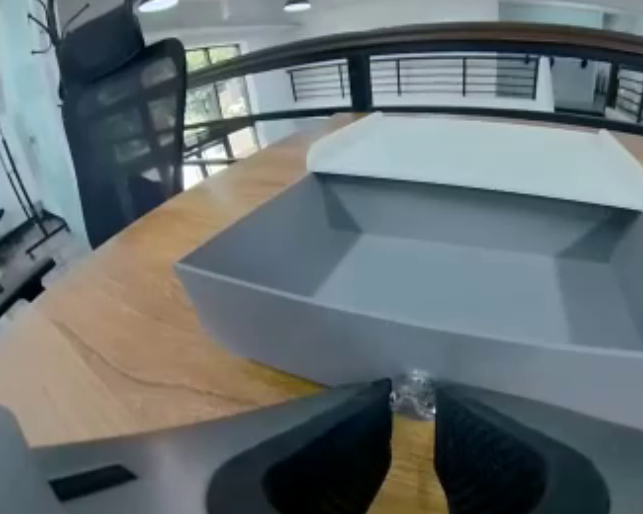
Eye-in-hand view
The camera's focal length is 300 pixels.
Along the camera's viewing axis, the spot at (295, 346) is 14.7 cm out.
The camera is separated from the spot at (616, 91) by 296.9 cm.
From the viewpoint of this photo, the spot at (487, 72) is 456.3 cm away.
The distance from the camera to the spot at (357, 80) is 81.8 cm.
